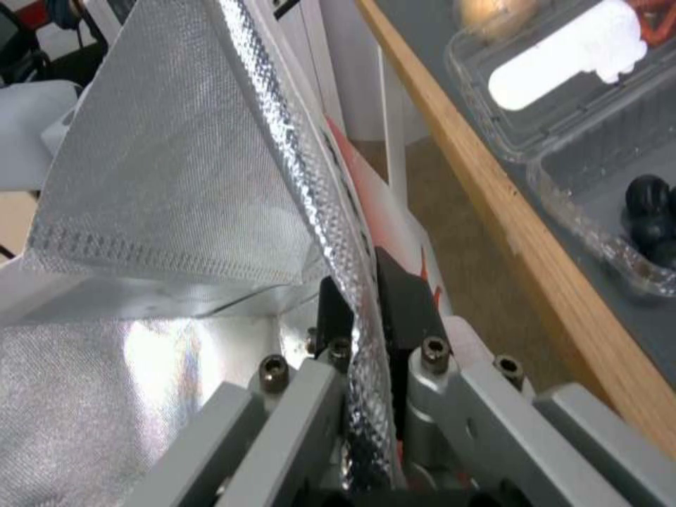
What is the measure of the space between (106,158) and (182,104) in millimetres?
32

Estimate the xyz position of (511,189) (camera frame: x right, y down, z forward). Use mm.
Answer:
(130, -37, 256)

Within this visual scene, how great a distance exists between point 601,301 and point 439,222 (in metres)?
1.04

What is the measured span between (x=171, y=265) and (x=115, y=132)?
2.24 inches

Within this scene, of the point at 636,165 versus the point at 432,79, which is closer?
the point at 636,165

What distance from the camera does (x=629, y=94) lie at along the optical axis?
0.790ft

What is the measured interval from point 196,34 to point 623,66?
30.4cm

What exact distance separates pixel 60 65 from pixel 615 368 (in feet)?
8.72

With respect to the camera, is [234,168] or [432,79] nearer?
[234,168]

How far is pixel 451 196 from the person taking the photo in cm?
125.9

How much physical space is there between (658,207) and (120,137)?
0.28 m

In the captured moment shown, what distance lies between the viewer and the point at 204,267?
0.589 feet

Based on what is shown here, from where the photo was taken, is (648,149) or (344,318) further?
(648,149)

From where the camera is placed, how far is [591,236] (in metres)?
0.19

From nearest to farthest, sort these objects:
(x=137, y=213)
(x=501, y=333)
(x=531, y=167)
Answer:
1. (x=137, y=213)
2. (x=531, y=167)
3. (x=501, y=333)

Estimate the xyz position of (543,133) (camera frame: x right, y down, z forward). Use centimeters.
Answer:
(14.6, -6.5, 24.0)

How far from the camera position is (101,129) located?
12.2 cm

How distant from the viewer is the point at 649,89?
23.8cm

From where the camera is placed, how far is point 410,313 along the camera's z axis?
10.6cm

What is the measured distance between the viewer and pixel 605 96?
0.809 ft

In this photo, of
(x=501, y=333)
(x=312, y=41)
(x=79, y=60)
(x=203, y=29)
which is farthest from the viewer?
(x=79, y=60)

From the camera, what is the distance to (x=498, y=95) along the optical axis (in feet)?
0.86

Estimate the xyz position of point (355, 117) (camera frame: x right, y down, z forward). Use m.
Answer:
(0.073, -0.453, 1.498)
